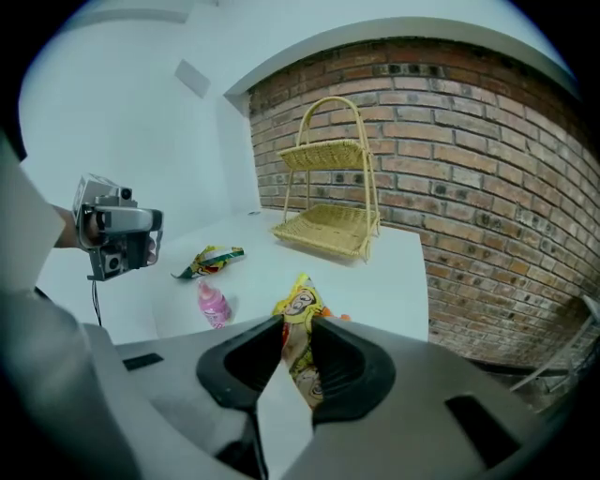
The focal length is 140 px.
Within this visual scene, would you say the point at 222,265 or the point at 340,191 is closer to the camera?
the point at 222,265

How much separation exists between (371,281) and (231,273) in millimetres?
283

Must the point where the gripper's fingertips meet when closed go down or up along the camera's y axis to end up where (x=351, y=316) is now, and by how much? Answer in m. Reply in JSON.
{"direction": "down", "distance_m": 0.046}

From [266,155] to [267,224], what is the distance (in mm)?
427

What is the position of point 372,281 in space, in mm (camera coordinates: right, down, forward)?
(130, 64, 237)

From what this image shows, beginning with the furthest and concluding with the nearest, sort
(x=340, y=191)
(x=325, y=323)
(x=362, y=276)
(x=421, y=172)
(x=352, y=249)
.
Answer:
(x=340, y=191) → (x=421, y=172) → (x=352, y=249) → (x=362, y=276) → (x=325, y=323)

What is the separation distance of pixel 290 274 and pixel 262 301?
79mm

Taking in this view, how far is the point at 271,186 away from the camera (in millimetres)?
745

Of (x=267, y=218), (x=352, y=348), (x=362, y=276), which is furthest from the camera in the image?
(x=267, y=218)

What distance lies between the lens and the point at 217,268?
0.288m

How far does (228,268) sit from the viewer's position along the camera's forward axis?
0.300 m

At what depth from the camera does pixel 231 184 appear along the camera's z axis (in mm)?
678

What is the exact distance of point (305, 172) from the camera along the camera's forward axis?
1.970 feet

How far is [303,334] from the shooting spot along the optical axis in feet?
0.323

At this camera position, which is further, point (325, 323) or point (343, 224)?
point (343, 224)

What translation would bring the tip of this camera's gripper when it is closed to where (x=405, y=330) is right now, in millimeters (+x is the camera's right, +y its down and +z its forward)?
(148, 60, 43)

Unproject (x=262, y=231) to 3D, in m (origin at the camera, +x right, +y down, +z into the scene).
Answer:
(-0.132, -0.053, 0.483)

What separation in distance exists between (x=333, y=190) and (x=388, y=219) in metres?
0.250

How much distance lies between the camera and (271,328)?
87 mm

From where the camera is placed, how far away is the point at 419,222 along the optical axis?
0.418 meters

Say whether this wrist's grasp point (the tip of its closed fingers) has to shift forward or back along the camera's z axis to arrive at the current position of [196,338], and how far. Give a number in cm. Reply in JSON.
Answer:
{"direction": "back", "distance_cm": 5.2}

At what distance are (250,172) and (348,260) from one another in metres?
0.750

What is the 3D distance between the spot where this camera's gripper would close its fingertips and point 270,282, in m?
0.159

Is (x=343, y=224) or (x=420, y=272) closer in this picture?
(x=420, y=272)

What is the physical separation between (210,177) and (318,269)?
684 mm

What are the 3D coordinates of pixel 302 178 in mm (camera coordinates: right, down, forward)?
(7, -315, 621)

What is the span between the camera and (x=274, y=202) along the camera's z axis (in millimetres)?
787
